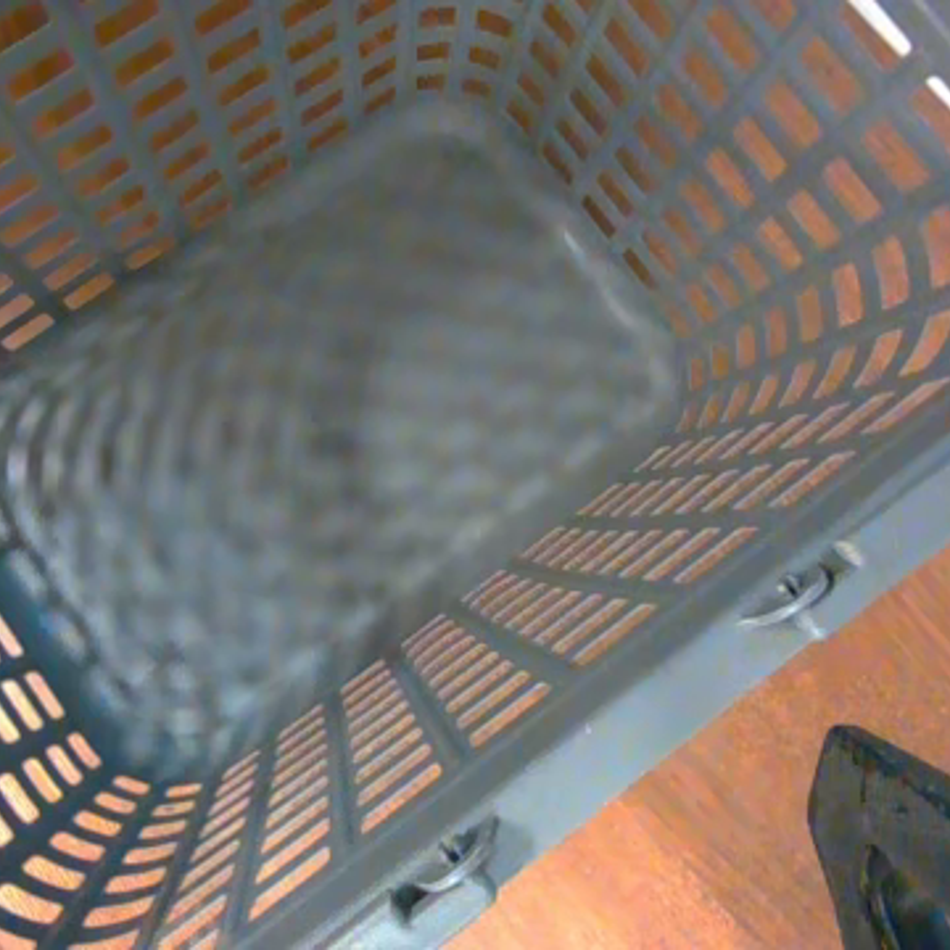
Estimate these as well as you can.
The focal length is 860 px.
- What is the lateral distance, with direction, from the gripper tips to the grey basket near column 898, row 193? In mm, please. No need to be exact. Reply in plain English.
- Measured sideways from the fingers, the position of the grey basket near column 898, row 193 is 167 millimeters right.
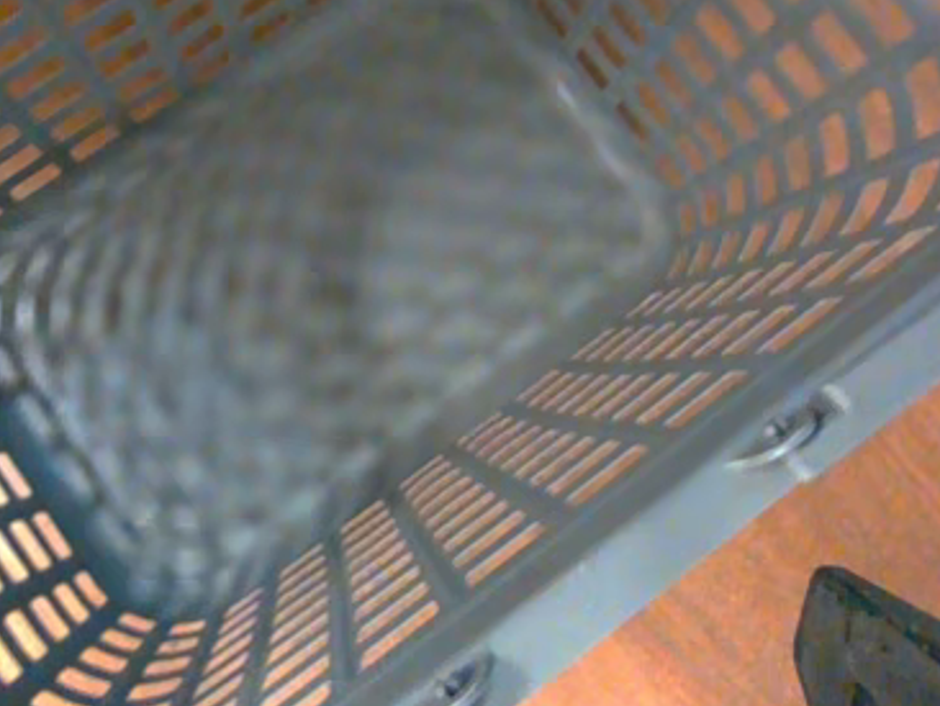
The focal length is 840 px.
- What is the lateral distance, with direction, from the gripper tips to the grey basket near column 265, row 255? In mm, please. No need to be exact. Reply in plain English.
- Measured sideways from the fingers, the position of the grey basket is 71 millimeters left.
